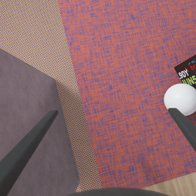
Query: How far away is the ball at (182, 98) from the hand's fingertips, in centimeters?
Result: 8.7 cm
